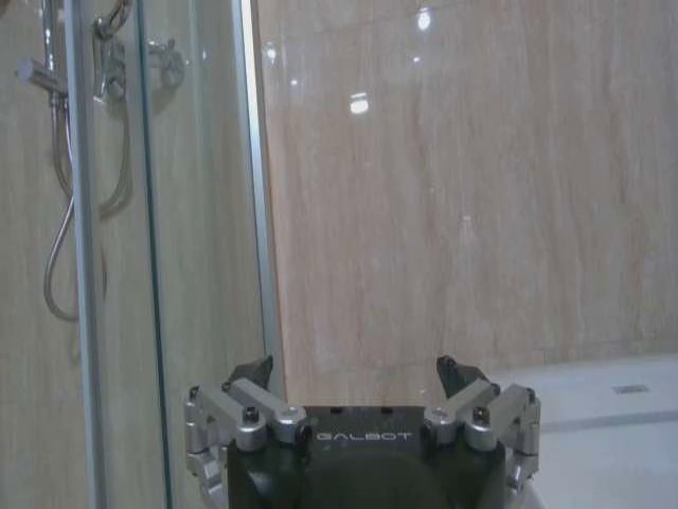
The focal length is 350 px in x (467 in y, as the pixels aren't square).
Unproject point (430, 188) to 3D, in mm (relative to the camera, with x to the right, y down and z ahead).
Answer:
(209, -122, 804)

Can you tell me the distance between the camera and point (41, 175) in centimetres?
93.7

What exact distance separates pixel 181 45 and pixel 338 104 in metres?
0.376

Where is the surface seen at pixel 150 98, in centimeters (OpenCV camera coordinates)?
(-24.9, -15.8, 45.7)

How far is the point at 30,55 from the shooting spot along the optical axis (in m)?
0.961

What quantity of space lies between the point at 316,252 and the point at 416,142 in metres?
0.306

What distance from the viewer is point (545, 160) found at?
776mm

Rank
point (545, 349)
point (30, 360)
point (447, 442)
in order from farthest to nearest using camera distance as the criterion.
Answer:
point (30, 360), point (545, 349), point (447, 442)

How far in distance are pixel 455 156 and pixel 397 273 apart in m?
0.242

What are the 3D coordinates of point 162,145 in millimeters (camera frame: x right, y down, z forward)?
(-241, -114, 470)

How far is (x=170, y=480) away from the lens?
1.466 ft

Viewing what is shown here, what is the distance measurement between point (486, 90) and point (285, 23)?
0.505m

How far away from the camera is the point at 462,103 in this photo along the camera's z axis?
0.806 meters

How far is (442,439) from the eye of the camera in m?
0.127

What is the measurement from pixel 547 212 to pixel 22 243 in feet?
4.346

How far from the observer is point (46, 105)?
0.947 metres

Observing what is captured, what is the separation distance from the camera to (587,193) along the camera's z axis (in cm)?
76.1

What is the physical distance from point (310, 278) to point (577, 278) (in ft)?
1.955

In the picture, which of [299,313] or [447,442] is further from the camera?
[299,313]

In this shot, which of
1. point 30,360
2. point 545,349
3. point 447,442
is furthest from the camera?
point 30,360

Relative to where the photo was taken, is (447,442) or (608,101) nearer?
(447,442)

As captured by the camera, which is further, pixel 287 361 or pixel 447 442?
pixel 287 361

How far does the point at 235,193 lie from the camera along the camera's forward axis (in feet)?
2.434
